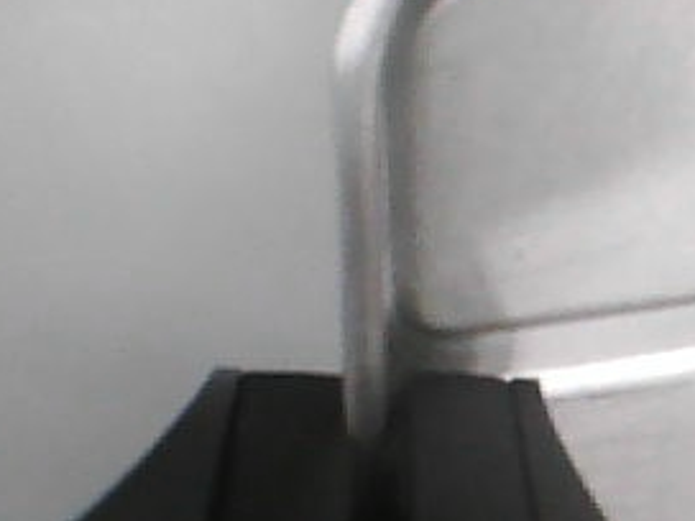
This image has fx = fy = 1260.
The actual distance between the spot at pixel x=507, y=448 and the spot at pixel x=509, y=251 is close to 40 mm.
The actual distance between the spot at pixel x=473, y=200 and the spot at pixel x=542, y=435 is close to 37 mm.
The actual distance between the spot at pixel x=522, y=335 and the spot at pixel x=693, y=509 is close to 35 mm.
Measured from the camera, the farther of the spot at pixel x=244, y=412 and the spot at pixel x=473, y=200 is the spot at pixel x=473, y=200.
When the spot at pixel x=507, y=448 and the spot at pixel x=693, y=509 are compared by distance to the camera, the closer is the spot at pixel x=507, y=448.
